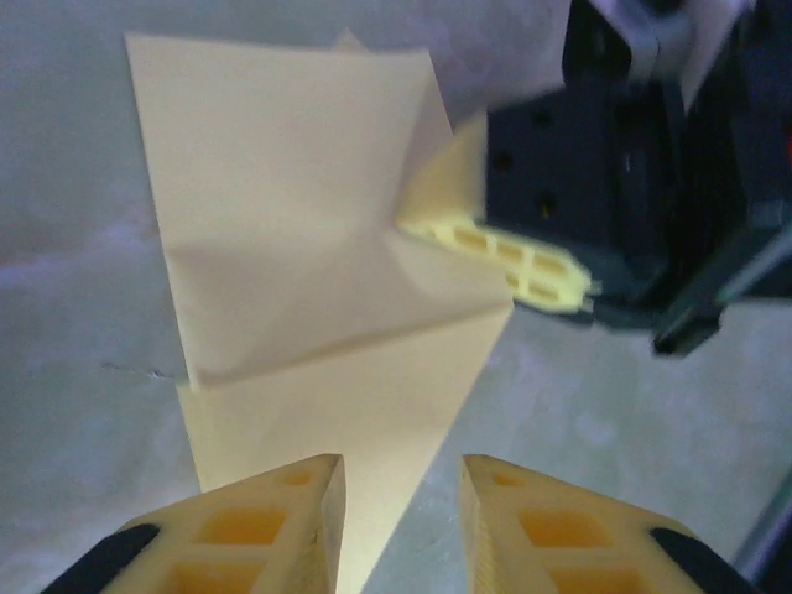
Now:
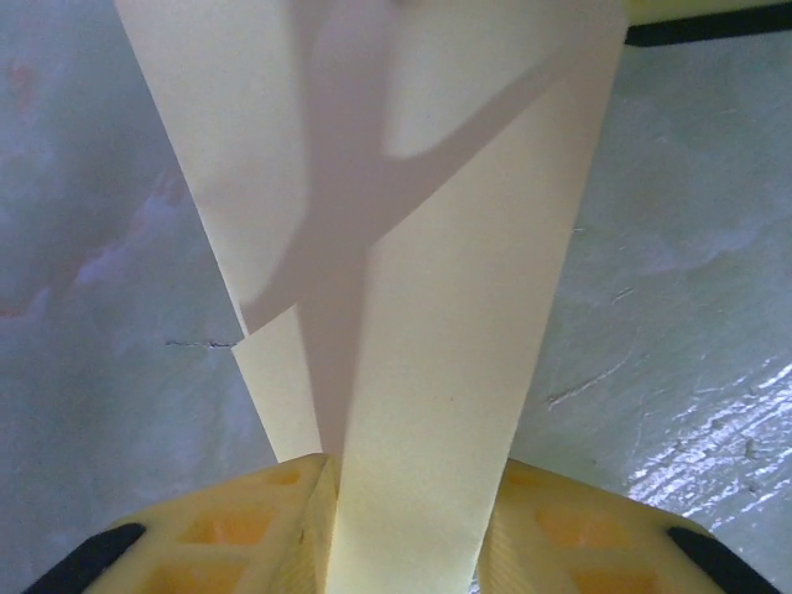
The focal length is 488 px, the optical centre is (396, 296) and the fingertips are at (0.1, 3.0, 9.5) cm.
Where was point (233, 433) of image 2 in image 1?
[159, 457]
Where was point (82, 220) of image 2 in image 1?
[19, 220]
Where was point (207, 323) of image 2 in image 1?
[154, 353]
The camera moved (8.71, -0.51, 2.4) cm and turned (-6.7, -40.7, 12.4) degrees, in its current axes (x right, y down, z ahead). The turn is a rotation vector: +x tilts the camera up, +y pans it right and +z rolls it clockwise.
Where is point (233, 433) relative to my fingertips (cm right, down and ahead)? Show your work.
Match in image 1: (159, 457)
Lens distortion: small
Corrected for the turn = (159, 457) rotated by (6.7, 40.7, -12.4) degrees = (555, 394)
Disparity in x = 555 − 233 = 322 px
Pixels from centre = 555 − 396 = 159 px
Depth = (focal length × move right − pixels from centre × move ahead) ÷ disparity = (488 × 8.71 − 159 × 2.4) ÷ 322 = (4250.48 − 381.6) ÷ 322 = 3868.88 ÷ 322 = 12.0 cm
Right of the camera = (x − centre x) × depth ÷ focal length = (233 − 396) × 12.0 ÷ 488 = -4.0 cm
Down from the camera = (y − centre y) × depth ÷ focal length = (433 − 296) × 12.0 ÷ 488 = 3.4 cm
Offset = (right, down, depth) − fingertips = (-4.0, 3.4, 12.0) − (0.1, 3.0, 9.5) = (-4.1, 0.4, 2.5) cm
Between the fingers? no
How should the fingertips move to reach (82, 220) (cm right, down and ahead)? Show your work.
Match in image 1: (19, 220)
Lens distortion: small
Corrected for the turn = (19, 220) rotated by (6.7, 40.7, -12.4) degrees = (407, 215)
Disparity in x = 407 − 82 = 325 px
Pixels from centre = 407 − 396 = 11 px
Depth = (focal length × move right − pixels from centre × move ahead) ÷ disparity = (488 × 8.71 − 11 × 2.4) ÷ 325 = (4250.48 − 26.4) ÷ 325 = 4224.08 ÷ 325 = 13.0 cm
Right of the camera = (x − centre x) × depth ÷ focal length = (82 − 396) × 13.0 ÷ 488 = -8.4 cm
Down from the camera = (y − centre y) × depth ÷ focal length = (220 − 296) × 13.0 ÷ 488 = -2.0 cm
Offset = (right, down, depth) − fingertips = (-8.4, -2.0, 13.0) − (0.1, 3.0, 9.5) = (-8.5, -5.0, 3.5) cm
Between the fingers? no
